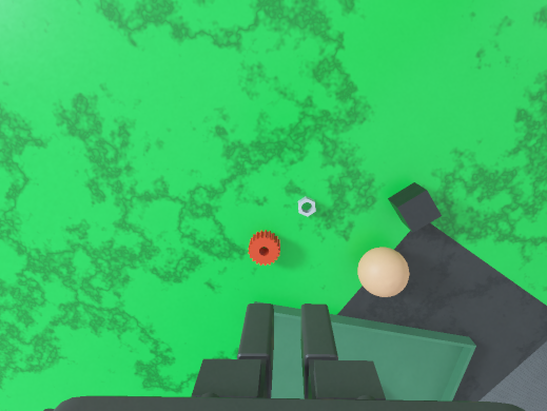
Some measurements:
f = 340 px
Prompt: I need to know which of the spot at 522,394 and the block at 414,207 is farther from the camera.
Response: spot at 522,394

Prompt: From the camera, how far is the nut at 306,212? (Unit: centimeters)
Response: 39.3

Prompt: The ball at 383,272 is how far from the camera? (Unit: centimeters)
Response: 36.4

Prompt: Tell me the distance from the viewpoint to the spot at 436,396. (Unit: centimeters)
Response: 47.6

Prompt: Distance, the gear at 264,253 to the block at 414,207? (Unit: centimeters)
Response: 17.7

